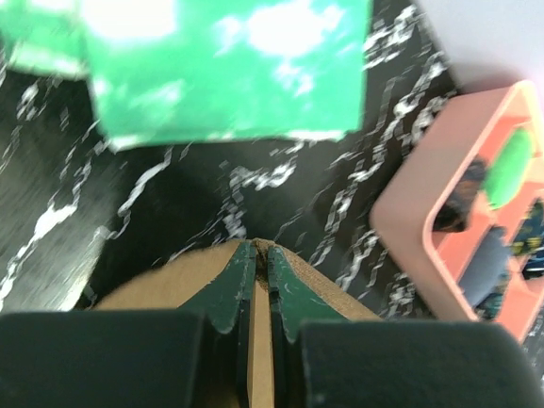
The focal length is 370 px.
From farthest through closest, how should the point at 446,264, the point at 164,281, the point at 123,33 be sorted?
1. the point at 446,264
2. the point at 164,281
3. the point at 123,33

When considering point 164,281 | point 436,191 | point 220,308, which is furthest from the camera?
point 436,191

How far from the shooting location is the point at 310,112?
32.4 centimetres

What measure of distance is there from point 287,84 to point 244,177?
0.088 m

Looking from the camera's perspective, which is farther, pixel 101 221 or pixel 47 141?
pixel 101 221

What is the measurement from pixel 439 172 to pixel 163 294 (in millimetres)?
294

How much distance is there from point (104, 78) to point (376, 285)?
366mm

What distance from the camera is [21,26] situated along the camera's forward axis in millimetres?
214

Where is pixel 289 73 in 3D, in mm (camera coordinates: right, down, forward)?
(15, -110, 309)

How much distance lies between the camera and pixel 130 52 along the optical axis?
24.2cm

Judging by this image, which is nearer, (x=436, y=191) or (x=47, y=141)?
(x=47, y=141)

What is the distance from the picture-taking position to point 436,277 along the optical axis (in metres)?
0.394

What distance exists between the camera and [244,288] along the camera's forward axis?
9.9cm

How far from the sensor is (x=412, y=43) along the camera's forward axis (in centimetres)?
42.4

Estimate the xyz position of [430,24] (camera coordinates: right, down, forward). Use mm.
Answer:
(188, -214, 434)

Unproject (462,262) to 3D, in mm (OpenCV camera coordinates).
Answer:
(223, 69, 430)

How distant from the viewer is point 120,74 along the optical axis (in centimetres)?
24.1

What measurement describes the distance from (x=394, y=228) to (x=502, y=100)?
18.2 cm

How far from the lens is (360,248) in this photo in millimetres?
425

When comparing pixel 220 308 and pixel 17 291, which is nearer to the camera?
pixel 220 308

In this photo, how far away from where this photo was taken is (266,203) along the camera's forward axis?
34.7 centimetres

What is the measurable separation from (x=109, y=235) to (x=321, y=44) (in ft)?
0.777

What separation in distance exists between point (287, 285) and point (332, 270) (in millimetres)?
316
